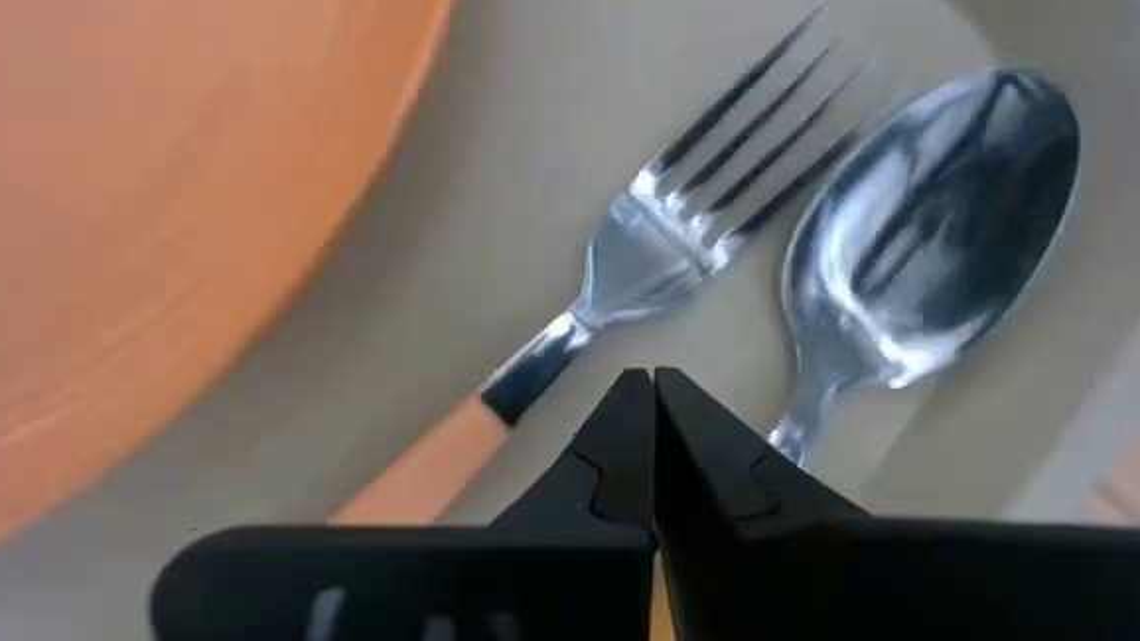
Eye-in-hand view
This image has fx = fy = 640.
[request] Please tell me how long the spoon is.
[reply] 7.1 cm
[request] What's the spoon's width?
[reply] 4.1 cm
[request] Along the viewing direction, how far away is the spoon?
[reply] 11.8 cm
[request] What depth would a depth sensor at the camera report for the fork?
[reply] 12.2 cm
